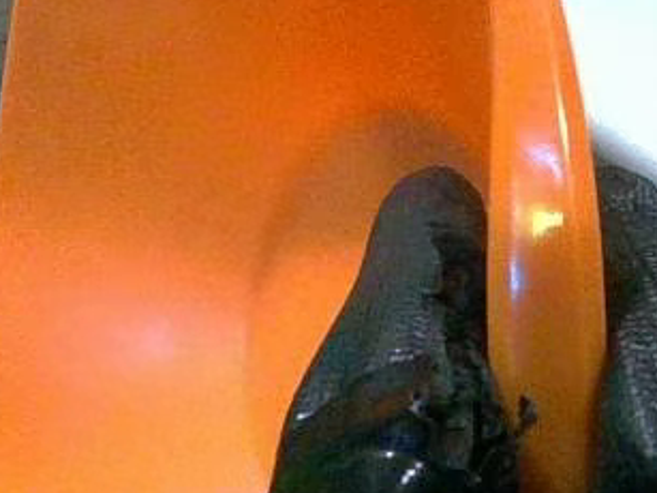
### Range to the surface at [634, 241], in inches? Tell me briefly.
The depth of the surface at [634, 241] is 2.8 inches.

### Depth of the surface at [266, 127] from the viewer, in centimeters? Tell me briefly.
Looking through the camera, the surface at [266, 127] is about 16.6 centimeters away.

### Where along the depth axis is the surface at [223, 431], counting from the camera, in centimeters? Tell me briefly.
The distance from the camera to the surface at [223, 431] is 18.1 centimeters.

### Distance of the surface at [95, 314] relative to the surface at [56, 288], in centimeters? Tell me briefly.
The straight-line distance between the surface at [56, 288] and the surface at [95, 314] is 0.9 centimeters.

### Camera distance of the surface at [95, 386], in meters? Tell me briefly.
The camera sees the surface at [95, 386] at a depth of 0.184 meters.

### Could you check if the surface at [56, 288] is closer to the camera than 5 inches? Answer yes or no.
no

